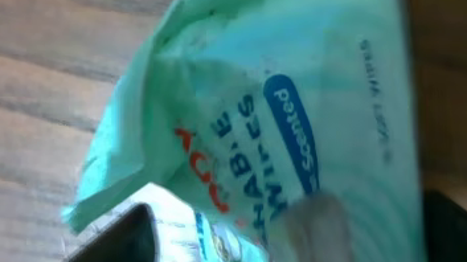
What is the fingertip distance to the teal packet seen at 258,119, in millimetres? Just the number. 33
